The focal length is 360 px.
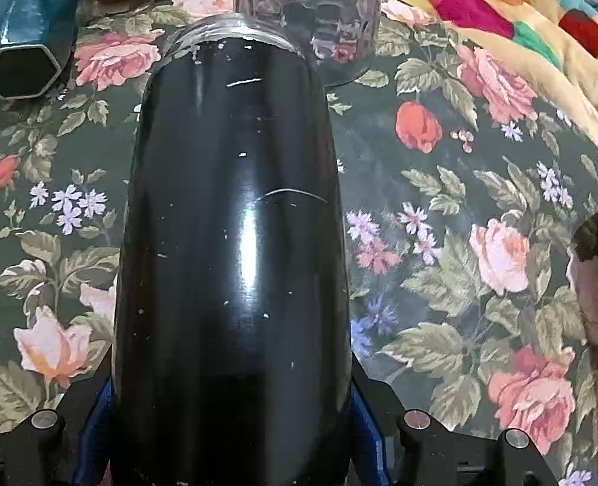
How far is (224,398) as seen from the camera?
6.7cm

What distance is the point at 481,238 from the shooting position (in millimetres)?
143

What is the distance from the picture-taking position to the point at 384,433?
7.7 cm

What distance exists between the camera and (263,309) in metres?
0.074

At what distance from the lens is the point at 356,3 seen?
5.05 inches

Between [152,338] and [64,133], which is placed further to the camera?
[64,133]

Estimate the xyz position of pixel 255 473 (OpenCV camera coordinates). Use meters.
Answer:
(-0.007, 0.047, 0.063)

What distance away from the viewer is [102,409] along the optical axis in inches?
2.88

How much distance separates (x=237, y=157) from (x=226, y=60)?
0.102 feet

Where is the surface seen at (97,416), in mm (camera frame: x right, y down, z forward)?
(-46, 42, 70)

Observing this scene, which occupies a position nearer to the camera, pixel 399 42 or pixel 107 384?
pixel 107 384

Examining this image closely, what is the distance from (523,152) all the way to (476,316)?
9.4 centimetres

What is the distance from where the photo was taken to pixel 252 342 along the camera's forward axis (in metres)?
0.071

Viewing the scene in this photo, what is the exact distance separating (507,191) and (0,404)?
9.61 inches

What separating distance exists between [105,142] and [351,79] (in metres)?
0.121

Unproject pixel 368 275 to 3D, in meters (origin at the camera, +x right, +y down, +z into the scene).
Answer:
(0.026, 0.012, 0.134)

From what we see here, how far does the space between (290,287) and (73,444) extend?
2.36 inches

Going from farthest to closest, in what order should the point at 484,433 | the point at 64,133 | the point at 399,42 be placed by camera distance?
the point at 399,42 → the point at 64,133 → the point at 484,433

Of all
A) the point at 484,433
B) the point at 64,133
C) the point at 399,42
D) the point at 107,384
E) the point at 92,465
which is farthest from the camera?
the point at 399,42

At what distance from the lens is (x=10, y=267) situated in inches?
4.81

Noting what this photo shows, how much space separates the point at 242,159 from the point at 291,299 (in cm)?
3.3

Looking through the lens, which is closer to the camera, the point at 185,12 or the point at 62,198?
the point at 62,198

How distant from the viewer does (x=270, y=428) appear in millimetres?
68
